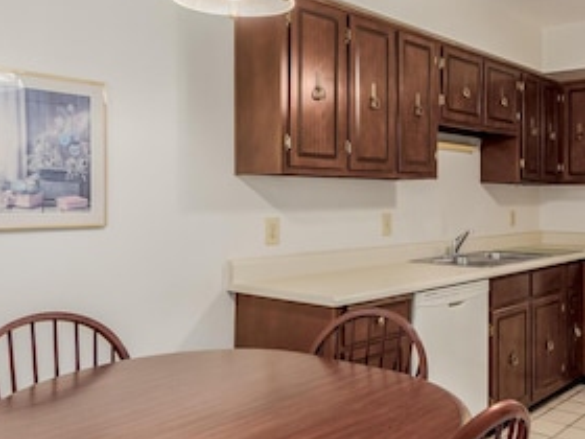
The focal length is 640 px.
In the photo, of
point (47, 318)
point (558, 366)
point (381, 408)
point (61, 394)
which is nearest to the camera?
point (381, 408)

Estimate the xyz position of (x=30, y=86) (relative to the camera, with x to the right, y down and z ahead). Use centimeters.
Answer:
(-84, -44, 231)

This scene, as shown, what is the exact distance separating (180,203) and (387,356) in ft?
3.41

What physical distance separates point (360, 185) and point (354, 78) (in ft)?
2.16

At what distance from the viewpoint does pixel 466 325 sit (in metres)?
2.98

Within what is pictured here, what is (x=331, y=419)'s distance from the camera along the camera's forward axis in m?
1.46

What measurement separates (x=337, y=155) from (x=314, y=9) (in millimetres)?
627

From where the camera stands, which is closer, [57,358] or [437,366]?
[57,358]

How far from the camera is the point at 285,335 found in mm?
2649

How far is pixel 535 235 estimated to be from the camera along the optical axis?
15.3 ft

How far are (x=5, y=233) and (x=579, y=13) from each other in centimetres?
342

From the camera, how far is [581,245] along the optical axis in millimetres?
4413

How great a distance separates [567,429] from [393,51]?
7.15ft

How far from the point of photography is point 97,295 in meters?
2.49

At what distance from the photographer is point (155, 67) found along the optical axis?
102 inches

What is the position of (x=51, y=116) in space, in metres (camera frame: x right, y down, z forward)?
(-0.79, -0.35, 2.36)

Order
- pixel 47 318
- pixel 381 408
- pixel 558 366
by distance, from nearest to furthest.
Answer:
pixel 381 408
pixel 47 318
pixel 558 366

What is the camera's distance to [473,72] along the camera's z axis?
11.5 ft

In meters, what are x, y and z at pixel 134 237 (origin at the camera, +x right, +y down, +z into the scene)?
(-0.57, 0.06, 2.57)

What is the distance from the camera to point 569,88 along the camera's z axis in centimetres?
426

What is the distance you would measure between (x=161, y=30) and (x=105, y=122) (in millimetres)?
436
